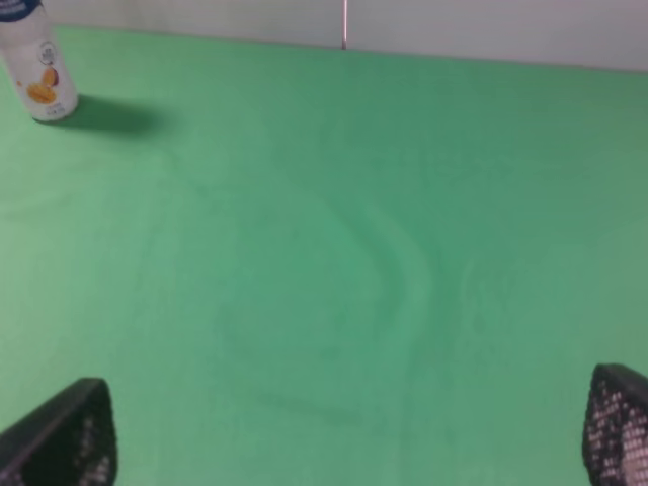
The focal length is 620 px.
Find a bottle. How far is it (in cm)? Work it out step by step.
Position in the image: (39, 63)
Edges: (7, 68), (57, 49)
Size in pixels = √((57 - 7)² + (68 - 49)²) = 53 px
True size ≈ 4.6 cm
Distance = focal length · true size / size in pixels = 620 · 4.6 / 53 = 53.8 cm
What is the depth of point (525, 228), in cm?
49.7
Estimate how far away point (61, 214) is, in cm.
50.5
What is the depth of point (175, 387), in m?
0.40
